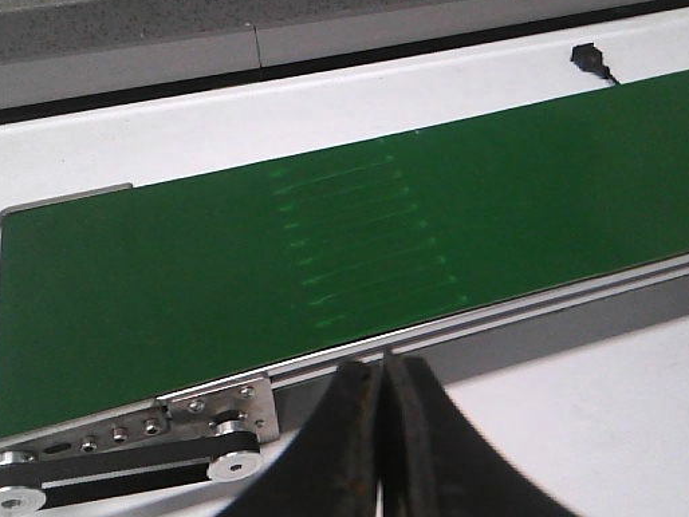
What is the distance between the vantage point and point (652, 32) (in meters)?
0.619

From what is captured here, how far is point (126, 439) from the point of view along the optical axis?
321 mm

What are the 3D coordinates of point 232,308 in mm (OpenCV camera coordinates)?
(-59, 27, 352)

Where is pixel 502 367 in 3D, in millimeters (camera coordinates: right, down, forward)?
(96, 67, 398)

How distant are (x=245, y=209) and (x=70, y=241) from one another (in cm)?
10.0

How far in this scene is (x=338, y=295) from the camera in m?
0.354

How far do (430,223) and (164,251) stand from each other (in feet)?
0.505

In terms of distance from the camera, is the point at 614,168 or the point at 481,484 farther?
the point at 614,168

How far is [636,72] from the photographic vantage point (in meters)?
0.579

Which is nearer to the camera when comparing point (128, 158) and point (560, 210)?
point (560, 210)

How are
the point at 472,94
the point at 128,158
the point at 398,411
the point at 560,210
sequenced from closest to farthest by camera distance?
the point at 398,411, the point at 560,210, the point at 128,158, the point at 472,94

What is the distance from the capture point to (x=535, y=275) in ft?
1.168

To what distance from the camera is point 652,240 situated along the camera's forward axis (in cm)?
36.8

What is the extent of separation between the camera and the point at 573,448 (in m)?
0.363

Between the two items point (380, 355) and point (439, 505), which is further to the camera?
point (380, 355)

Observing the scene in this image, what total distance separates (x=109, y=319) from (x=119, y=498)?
9.6 centimetres

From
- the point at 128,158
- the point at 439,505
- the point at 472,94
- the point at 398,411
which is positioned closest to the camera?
the point at 439,505

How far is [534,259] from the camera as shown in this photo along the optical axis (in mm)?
364

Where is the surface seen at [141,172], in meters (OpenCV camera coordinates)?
(-0.158, -0.067, 0.522)

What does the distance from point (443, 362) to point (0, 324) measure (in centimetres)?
23.7

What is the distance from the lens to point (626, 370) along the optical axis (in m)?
0.391

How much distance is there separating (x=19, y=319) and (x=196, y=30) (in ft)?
0.974

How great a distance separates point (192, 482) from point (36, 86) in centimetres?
38.0
